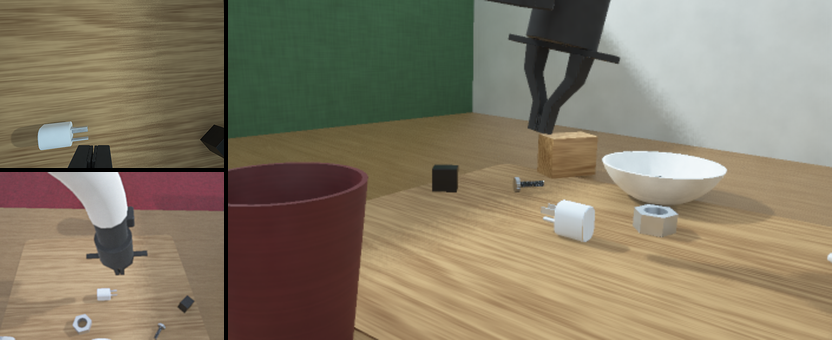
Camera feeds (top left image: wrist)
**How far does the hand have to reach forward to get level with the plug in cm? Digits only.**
6.0

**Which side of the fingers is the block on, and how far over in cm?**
right 14.7

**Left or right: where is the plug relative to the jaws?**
left

